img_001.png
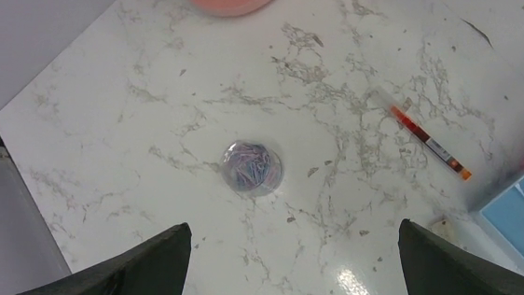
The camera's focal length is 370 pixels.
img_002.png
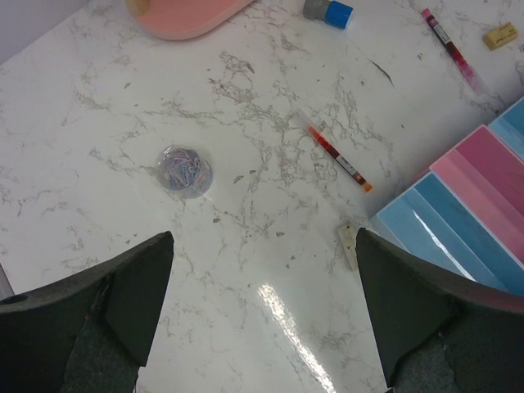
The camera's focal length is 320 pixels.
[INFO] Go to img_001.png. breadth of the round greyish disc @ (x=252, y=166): 72 millimeters.
